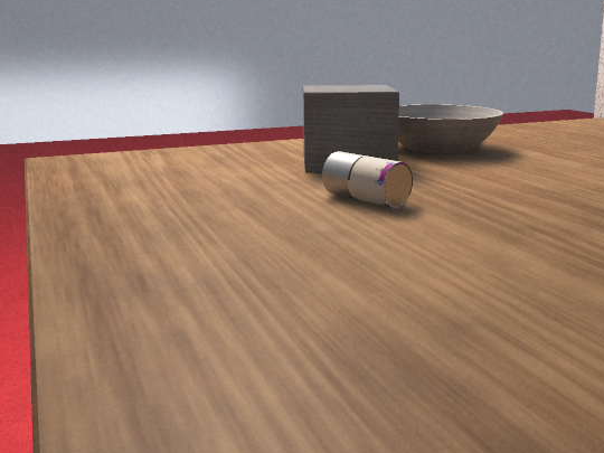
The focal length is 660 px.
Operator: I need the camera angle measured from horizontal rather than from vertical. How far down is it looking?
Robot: 17 degrees
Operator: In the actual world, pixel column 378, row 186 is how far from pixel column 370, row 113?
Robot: 13.5 centimeters
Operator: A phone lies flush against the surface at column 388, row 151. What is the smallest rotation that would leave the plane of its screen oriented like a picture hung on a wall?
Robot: 0 degrees
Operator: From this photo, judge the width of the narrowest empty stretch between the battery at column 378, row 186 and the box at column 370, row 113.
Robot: 6.7 centimeters
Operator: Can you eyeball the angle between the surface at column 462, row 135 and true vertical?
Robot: 35 degrees
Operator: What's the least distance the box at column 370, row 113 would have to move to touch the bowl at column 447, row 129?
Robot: 0.6 centimeters
